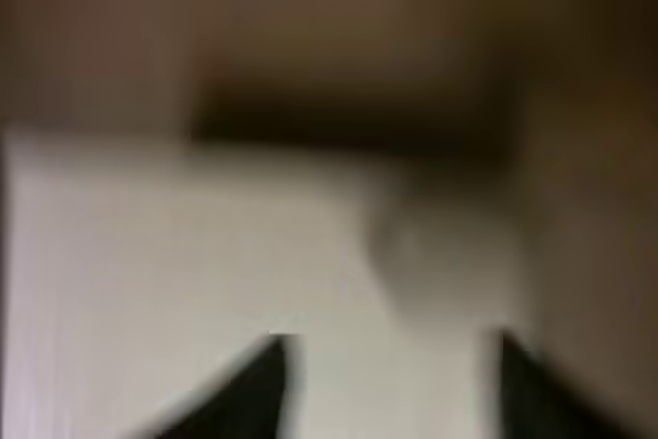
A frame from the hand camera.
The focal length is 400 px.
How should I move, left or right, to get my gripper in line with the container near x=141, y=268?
Left, as far as I can tell.
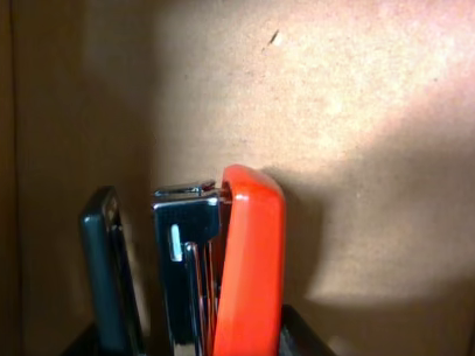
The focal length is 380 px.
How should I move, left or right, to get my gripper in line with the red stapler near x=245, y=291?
Right, as far as I can tell.
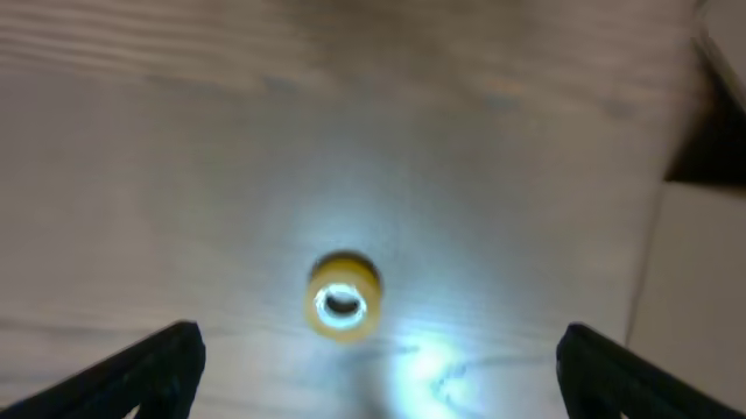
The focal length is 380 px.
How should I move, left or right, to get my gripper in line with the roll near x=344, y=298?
Left, as far as I can tell.
